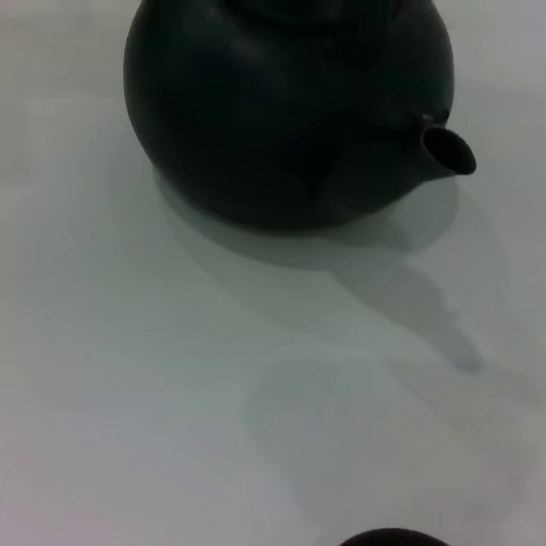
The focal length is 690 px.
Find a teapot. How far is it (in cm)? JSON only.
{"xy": [289, 114], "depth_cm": 21.8}
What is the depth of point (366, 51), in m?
0.215
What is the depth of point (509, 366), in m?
0.241
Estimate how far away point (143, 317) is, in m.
0.241
